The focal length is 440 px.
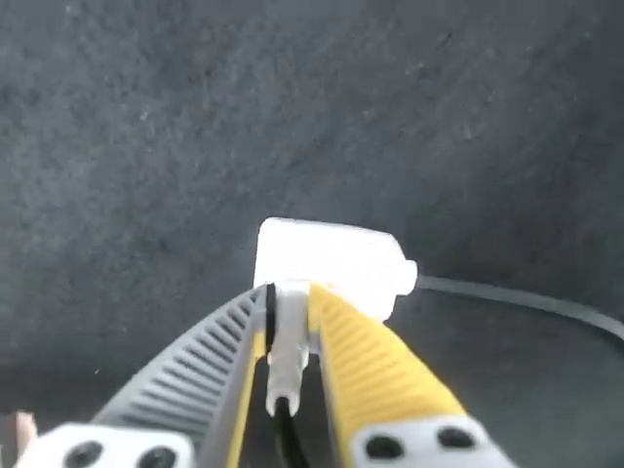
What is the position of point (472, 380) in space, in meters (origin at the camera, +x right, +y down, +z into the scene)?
(0.076, 0.067, 0.198)

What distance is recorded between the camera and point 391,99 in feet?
0.479

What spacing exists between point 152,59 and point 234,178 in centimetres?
4.5

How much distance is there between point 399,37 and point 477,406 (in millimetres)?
163

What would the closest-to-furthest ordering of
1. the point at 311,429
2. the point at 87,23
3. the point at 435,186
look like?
the point at 87,23
the point at 435,186
the point at 311,429

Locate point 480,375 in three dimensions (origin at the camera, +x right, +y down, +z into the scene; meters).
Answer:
(0.079, 0.065, 0.197)

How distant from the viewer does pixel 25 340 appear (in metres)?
0.177

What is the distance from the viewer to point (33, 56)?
0.135 meters

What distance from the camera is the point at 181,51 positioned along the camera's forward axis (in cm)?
13.7

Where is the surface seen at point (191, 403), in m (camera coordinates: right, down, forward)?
(-0.022, 0.034, 0.087)

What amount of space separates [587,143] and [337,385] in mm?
128

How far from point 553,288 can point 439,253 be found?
52 mm

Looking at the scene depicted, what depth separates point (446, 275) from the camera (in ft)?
0.574

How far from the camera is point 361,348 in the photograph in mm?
106

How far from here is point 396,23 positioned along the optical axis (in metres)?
0.137

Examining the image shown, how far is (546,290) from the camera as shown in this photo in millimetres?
180

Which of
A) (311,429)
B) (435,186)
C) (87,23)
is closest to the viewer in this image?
(87,23)

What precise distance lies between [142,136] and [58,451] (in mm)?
102

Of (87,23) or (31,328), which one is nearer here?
(87,23)

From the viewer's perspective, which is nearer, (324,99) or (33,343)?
(324,99)

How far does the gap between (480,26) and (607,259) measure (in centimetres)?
10.7

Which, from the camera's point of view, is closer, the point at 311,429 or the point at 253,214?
the point at 253,214

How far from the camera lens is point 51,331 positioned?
0.175m
